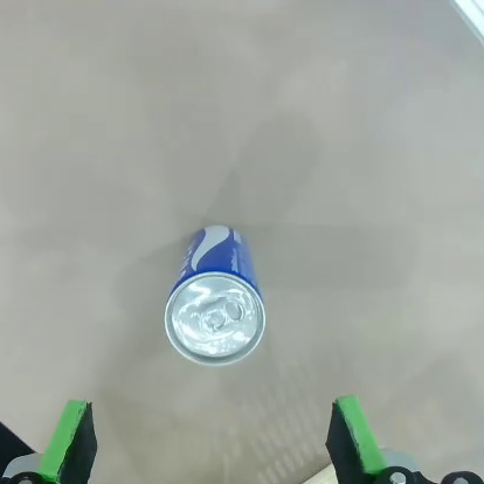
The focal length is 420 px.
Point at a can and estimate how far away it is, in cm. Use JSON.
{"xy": [213, 306], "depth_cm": 21.6}
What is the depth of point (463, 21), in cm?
25.0
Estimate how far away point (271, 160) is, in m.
0.309
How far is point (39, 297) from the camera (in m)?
0.363
